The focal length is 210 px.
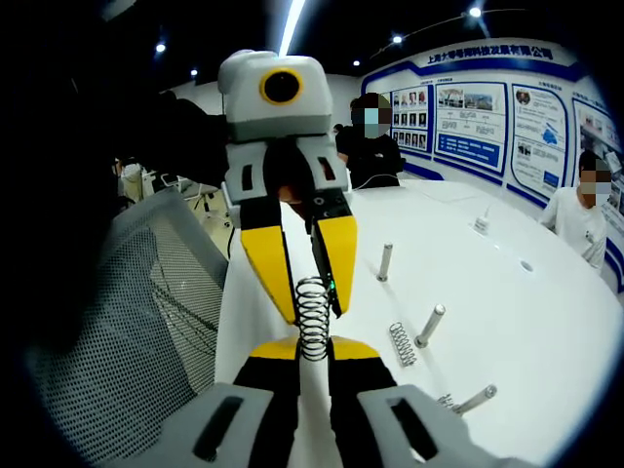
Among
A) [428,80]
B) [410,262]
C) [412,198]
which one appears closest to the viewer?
[410,262]

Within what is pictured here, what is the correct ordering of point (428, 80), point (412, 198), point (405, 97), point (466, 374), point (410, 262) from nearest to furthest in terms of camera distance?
1. point (466, 374)
2. point (410, 262)
3. point (412, 198)
4. point (428, 80)
5. point (405, 97)

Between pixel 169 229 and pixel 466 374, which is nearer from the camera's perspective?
pixel 466 374

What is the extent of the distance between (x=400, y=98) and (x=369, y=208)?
3.435m

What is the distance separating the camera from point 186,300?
0.223 metres

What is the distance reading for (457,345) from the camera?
17.3 cm

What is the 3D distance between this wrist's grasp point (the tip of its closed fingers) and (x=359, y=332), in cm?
10.3

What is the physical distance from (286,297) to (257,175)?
77 millimetres

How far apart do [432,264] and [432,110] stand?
9.691 feet

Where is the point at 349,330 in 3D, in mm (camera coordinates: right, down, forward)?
(38, 100, 214)

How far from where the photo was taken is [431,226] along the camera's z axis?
43.9cm

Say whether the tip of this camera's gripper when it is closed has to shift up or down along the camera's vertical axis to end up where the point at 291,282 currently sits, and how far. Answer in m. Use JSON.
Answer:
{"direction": "up", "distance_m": 0.043}

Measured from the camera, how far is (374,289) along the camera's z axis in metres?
0.271

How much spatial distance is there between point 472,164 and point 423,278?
2.431m

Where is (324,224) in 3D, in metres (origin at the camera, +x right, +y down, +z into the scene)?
(0.004, -0.008, 0.103)

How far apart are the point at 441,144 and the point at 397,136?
1.097 m

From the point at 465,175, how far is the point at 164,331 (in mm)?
2812

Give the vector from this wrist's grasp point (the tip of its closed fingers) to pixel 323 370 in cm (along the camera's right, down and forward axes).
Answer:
(0.3, 6.3, 4.5)

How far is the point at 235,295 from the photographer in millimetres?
262

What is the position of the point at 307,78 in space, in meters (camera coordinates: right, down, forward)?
(-0.005, -0.104, 0.102)

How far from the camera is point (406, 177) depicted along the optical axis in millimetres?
3200

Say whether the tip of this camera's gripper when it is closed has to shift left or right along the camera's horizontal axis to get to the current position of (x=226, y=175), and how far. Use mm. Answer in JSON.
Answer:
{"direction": "left", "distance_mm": 60}

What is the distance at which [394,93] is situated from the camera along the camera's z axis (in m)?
2.780

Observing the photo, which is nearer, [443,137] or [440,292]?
[440,292]

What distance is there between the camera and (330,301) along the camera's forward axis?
9.1 cm

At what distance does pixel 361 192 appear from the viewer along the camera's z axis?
66.9 cm

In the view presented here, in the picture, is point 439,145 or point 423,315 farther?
point 439,145
